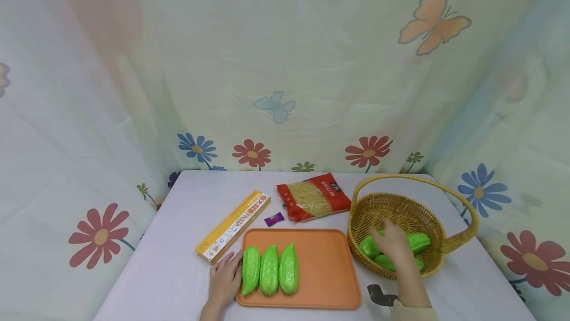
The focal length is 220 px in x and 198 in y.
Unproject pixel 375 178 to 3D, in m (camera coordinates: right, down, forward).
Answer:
(0.214, 0.046, 0.528)

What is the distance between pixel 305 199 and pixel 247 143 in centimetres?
30.3

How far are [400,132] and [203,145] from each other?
2.250 ft

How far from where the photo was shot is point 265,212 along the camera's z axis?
0.722 m

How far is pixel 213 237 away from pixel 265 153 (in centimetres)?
36.6

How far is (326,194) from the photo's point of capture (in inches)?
29.17

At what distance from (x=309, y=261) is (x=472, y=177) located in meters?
0.566

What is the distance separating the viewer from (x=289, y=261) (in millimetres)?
556

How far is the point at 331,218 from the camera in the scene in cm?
71.3

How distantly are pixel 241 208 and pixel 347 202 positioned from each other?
350mm

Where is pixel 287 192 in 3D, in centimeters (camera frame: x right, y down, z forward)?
(0.6, 12.3, 74.5)

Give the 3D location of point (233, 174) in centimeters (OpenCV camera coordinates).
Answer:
(-22.0, 6.4, 90.1)

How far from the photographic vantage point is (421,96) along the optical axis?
0.640 meters

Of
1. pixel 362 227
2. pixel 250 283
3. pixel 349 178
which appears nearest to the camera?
pixel 250 283

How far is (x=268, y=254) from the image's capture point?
0.573 meters

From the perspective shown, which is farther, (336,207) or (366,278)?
(336,207)

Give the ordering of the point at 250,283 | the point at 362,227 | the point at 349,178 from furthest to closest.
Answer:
the point at 349,178 → the point at 362,227 → the point at 250,283

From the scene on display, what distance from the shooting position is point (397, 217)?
0.707 metres

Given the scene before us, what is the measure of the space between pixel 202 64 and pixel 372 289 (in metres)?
0.724

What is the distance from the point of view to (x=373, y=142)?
753mm

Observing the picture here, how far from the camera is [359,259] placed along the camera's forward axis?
1.916 feet

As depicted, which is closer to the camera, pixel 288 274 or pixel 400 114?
pixel 288 274

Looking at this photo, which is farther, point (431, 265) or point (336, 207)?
point (336, 207)
